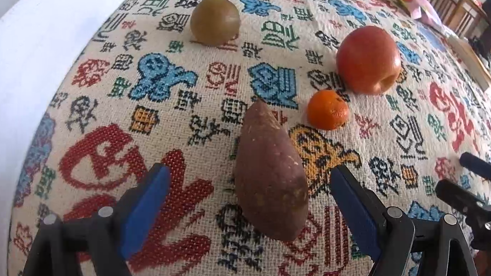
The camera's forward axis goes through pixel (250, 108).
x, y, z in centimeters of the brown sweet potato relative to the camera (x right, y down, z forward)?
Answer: 1.2, 4.4, 10.4
